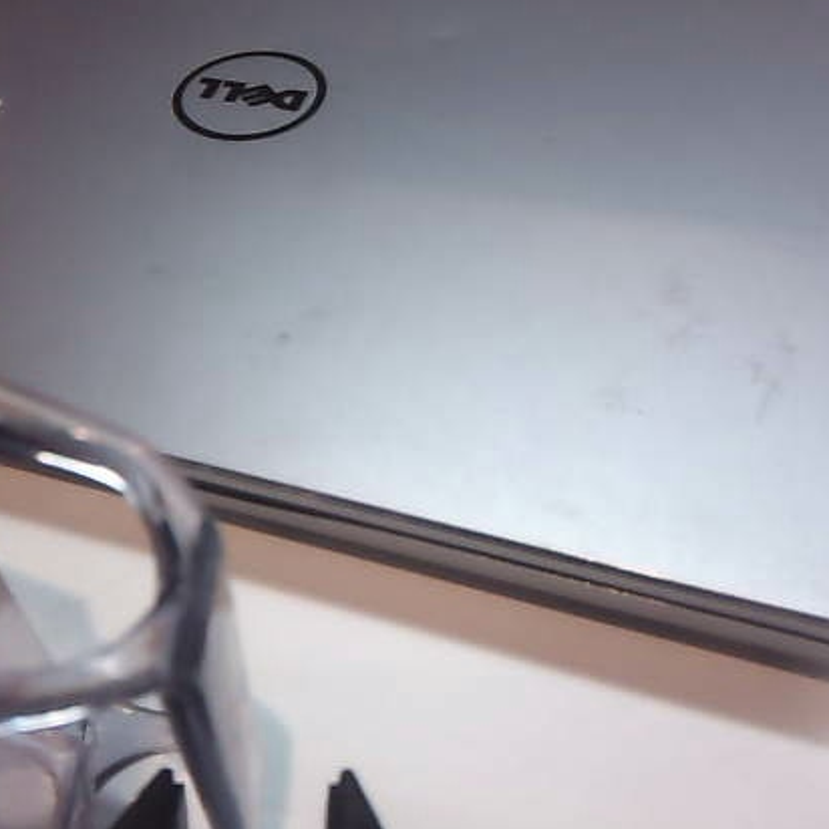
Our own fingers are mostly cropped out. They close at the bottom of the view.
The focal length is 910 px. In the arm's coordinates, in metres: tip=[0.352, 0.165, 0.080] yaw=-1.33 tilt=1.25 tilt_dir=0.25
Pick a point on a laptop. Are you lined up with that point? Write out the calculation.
Laptop: at (508, 280)
Going straight down, the gripper lands: below the picture
Gap right in the picture ≈ 0.039 m
Gap up in the picture ≈ 0.118 m
Picture right, in the arm's axes = (cos(yaw), sin(yaw)) = (cos(-1.33), sin(-1.33)) = (0.238, -0.971)
Picture up, in the arm's axes = (-sin(yaw), cos(yaw)) = (0.971, 0.238)
Move = gap right × picture right + gap up × picture up = 0.039 × (0.238, -0.971) + 0.118 × (0.971, 0.238) = (0.124, -0.010) m
Target = tip + move = (0.352, 0.165) + (0.124, -0.010) = (0.476, 0.155) m
Length of the move = √(0.124² + (-0.010)²) = 0.124 m
Lined up (within 0.02 m)? 0.124 ≥ 0.02, so no
